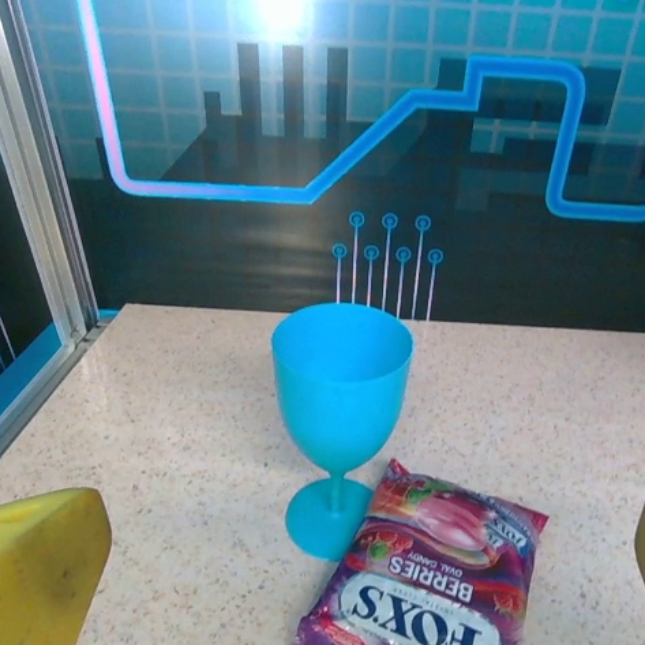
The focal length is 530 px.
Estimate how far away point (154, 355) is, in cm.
57.5
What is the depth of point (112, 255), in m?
0.63
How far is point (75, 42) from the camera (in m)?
0.51
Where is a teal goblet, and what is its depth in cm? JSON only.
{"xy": [341, 409], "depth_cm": 29.2}
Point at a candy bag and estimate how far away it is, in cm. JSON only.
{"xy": [446, 525], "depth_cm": 36.8}
